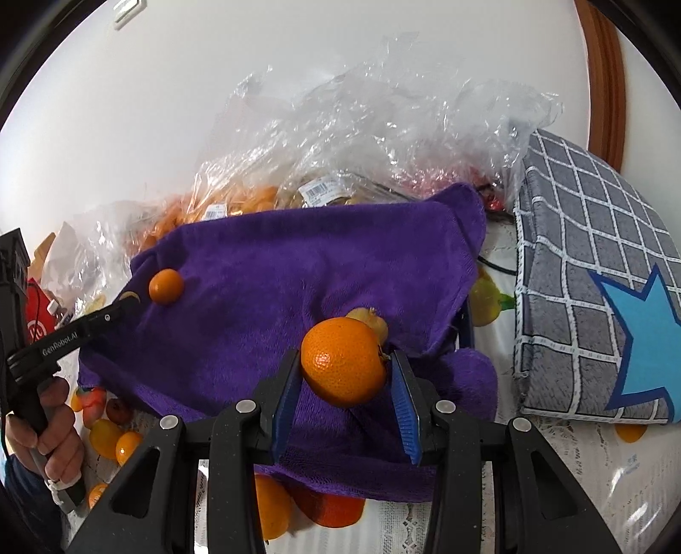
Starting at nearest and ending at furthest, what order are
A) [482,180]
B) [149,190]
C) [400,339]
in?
[400,339], [482,180], [149,190]

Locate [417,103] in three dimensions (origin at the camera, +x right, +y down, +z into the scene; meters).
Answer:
(0.070, -0.180, 0.201)

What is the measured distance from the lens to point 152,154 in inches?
14.05

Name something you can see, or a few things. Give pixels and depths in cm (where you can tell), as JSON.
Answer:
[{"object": "large orange", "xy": [343, 362], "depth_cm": 10.2}, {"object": "small yellowish fruit", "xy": [370, 318]}, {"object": "grey checked cushion", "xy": [596, 264]}]

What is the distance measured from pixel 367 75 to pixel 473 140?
11.3 centimetres

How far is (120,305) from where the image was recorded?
164 millimetres

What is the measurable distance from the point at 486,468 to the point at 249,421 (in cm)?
11.8

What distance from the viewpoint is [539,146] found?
0.20 meters

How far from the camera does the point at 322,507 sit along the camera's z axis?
0.10 metres

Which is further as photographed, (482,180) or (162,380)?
(482,180)

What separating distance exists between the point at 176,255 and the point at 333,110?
0.27 meters

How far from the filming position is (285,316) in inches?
7.55

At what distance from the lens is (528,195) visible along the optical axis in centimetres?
17.9

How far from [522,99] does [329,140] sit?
23.0 cm

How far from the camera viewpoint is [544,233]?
153 mm

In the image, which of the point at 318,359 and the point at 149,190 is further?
the point at 149,190

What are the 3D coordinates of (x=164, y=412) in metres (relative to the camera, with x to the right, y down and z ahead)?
(-0.105, 0.071, 0.112)

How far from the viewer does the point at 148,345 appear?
0.19 m
